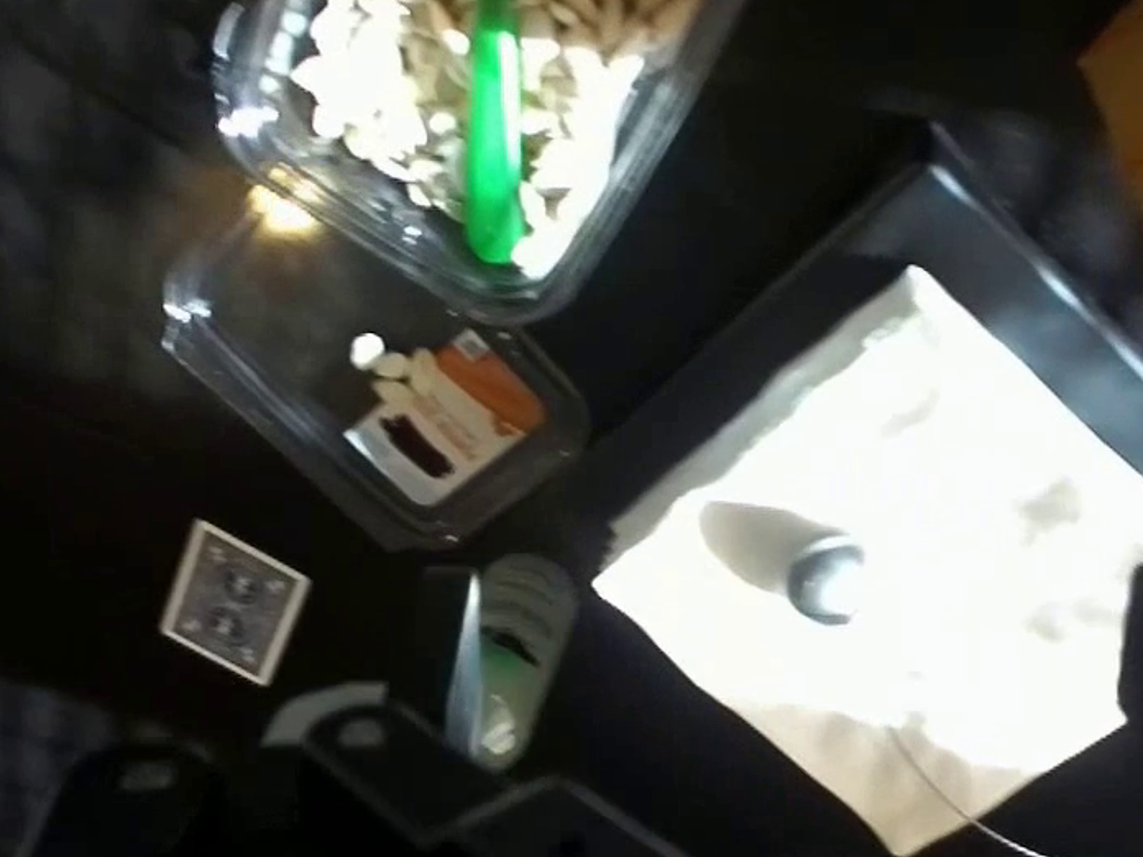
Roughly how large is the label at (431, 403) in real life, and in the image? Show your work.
Physical size ≈ 6.5 cm
Edges: (392, 354), (482, 469)
Apparent size = sqrt((482 - 392)^2 + (469 - 354)^2) = 146 px
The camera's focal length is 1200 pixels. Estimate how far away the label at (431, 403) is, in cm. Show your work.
Distance from the camera = focal length * physical size / apparent size = 1200 * 6.5 / 146 = 53.4 cm
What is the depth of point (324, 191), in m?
0.44
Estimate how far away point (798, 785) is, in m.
0.59
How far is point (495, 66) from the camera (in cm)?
40.2
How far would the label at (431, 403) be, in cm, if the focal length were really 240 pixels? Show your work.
Distance from the camera = focal length * physical size / apparent size = 240 * 6.5 / 146 = 10.7 cm
